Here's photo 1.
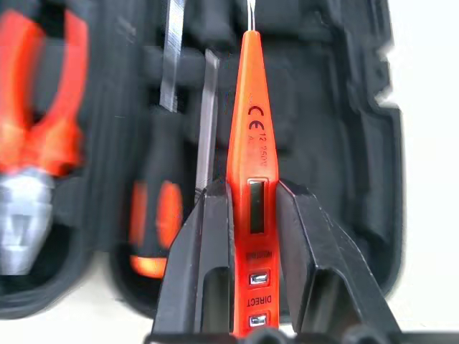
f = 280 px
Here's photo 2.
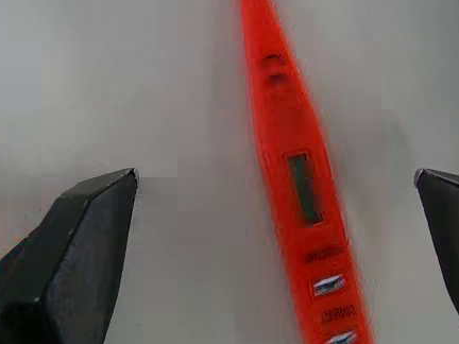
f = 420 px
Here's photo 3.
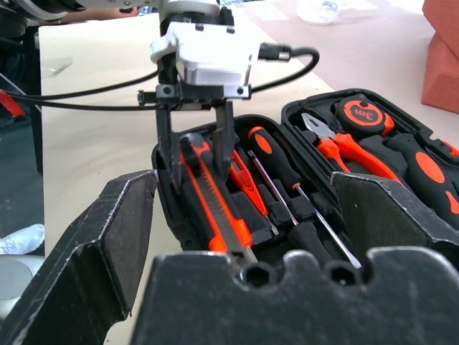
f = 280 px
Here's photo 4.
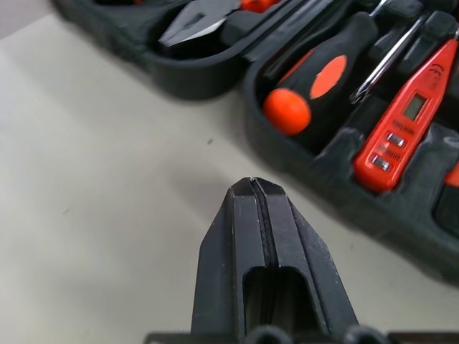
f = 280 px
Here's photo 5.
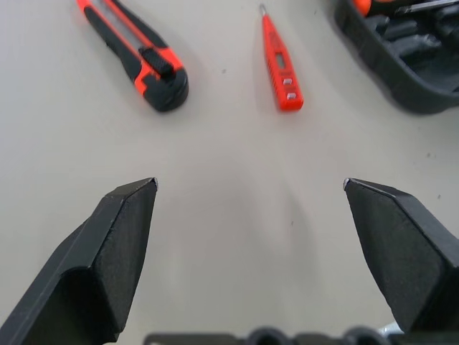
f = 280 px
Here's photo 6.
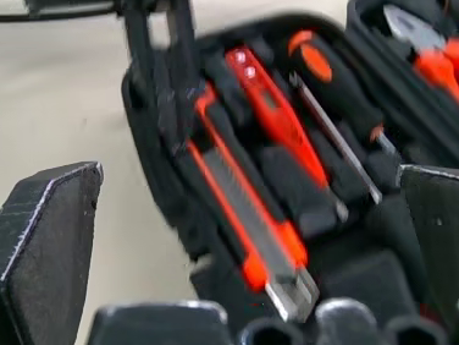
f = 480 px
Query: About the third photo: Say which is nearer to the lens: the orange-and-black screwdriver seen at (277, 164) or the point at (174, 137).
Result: the point at (174, 137)
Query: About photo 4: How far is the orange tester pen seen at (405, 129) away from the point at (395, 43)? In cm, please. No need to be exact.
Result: 6 cm
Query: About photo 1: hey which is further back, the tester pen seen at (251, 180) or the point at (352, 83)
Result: the point at (352, 83)
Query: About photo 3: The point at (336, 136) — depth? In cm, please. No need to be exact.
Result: 30 cm
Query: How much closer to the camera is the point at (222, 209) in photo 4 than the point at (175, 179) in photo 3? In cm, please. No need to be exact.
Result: 16 cm
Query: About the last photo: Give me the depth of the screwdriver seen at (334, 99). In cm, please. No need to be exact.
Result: 27 cm
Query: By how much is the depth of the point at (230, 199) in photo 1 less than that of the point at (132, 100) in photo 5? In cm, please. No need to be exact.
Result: 12 cm
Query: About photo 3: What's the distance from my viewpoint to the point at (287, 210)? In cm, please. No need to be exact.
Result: 24 cm
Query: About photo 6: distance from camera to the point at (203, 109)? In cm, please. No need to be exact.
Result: 26 cm
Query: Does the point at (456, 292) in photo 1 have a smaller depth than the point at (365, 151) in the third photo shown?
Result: yep
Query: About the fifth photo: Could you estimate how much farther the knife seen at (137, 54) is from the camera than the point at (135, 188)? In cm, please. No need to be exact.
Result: 12 cm
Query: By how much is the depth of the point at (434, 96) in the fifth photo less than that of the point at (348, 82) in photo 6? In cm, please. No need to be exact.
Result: 8 cm
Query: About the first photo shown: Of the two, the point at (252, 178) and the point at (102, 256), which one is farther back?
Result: the point at (102, 256)
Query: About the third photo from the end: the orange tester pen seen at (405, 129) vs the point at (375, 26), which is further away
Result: the point at (375, 26)
